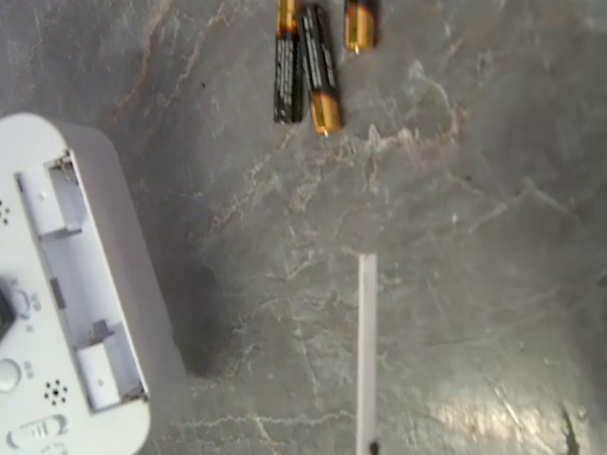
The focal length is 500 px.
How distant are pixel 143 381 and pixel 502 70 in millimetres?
168

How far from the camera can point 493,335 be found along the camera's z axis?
14.7 cm

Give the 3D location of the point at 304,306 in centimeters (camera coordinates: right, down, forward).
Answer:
(0.2, 3.0, 20.6)

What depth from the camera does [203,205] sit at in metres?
0.253

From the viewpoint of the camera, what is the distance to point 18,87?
1.393 ft

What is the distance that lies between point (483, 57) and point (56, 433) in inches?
8.02

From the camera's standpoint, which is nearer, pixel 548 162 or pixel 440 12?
pixel 548 162

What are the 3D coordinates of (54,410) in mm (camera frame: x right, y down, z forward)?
(-97, 68, 207)

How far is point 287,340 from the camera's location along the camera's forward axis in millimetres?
215

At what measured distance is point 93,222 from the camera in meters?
0.207

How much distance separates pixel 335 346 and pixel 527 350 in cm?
7.7

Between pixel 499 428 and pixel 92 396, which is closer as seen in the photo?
pixel 499 428

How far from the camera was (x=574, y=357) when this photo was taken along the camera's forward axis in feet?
0.426

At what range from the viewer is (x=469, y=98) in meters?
0.148

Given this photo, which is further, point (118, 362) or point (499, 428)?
point (118, 362)

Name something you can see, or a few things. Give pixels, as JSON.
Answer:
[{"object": "thin white strip", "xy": [365, 352]}]

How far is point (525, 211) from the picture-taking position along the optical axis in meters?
0.137

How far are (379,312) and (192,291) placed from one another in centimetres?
12.1
